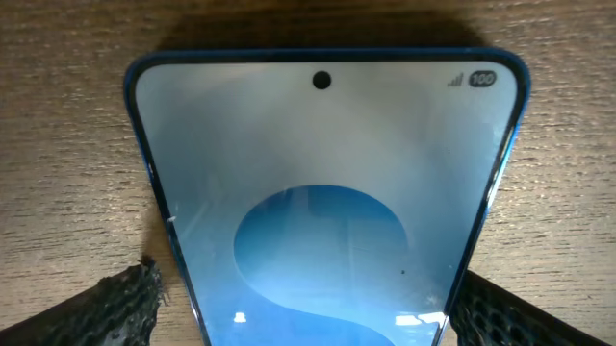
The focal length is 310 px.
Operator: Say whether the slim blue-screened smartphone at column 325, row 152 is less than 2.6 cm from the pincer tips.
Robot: nope
